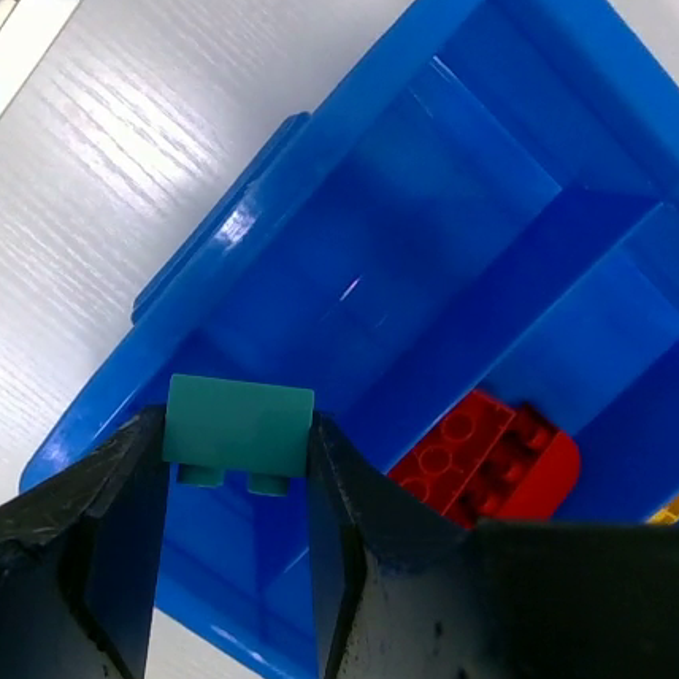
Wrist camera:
The approach depth from the fingertips to the small red lego at (492, 460) is about 3.7 cm.
The horizontal offset in the image from the tool tip to the small red lego at (492, 460) is 9.2 cm to the right.
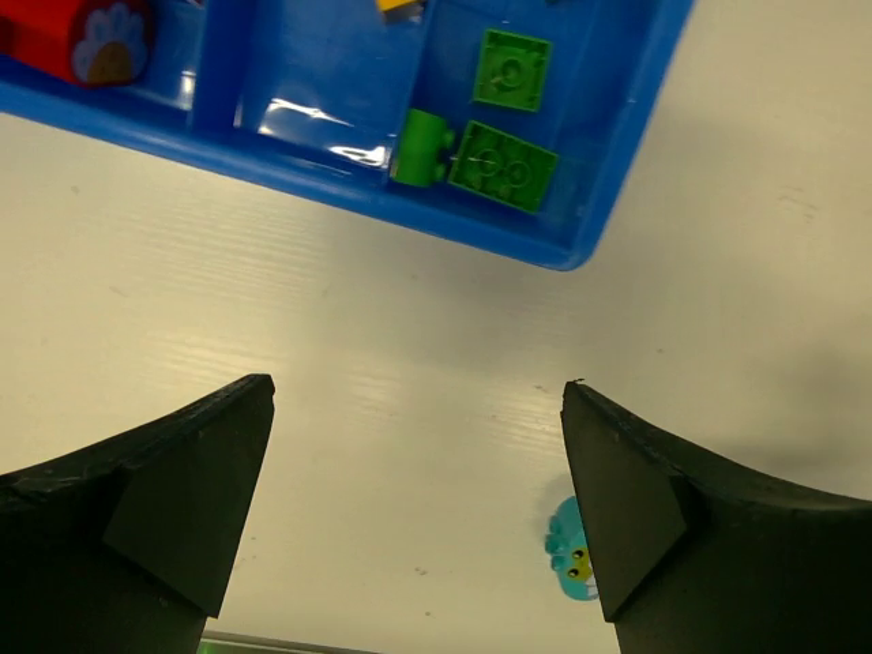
The approach depth from the fingertips to the small red lego at (83, 41) is about 13.7 cm.
The horizontal offset in the image from the tool tip to the small red lego at (83, 41) is 13.3 cm to the left.
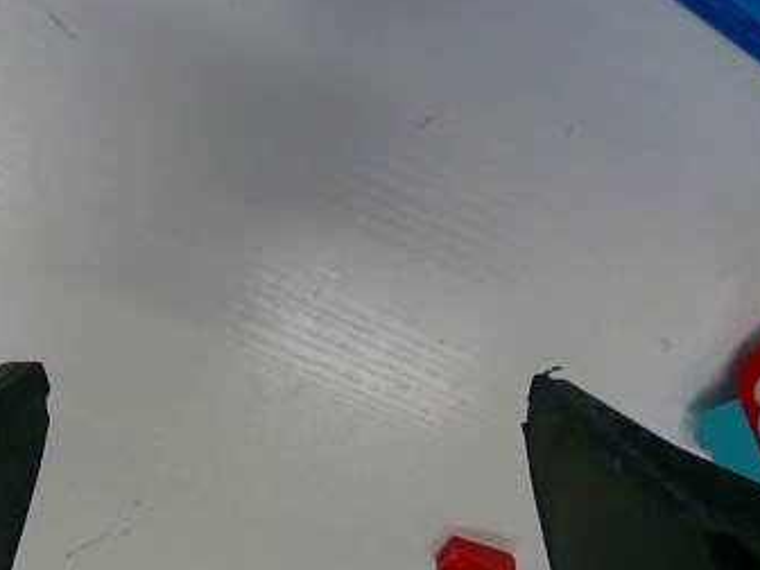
The approach depth from the fingertips to the small red lego at (469, 564) is about 6.9 cm.
The horizontal offset in the image from the tool tip to the small red lego at (469, 564) is 7.1 cm to the right.
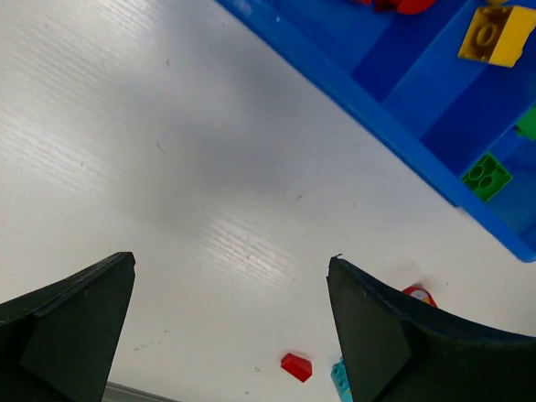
The approach depth from the fingertips to the yellow lego at (498, 31) is about 15.4 cm.
The horizontal offset in the image from the tool tip to the yellow lego at (498, 31) is 16.5 cm to the right.
